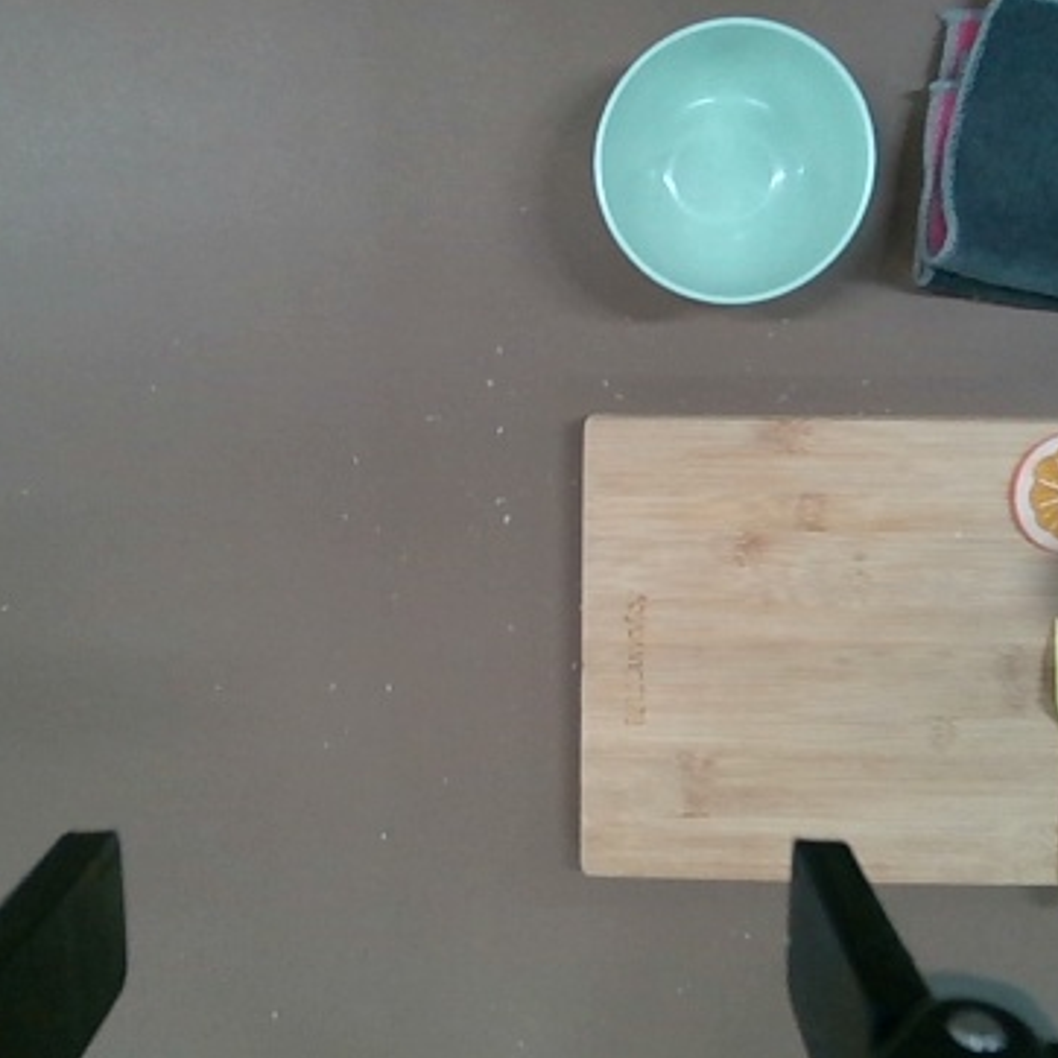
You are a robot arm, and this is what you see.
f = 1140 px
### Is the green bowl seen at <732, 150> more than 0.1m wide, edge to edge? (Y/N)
Y

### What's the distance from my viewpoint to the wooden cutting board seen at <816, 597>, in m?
around 0.554m

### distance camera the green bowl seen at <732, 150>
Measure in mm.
around 522mm

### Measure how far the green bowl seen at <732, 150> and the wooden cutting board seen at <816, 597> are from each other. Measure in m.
around 0.218m

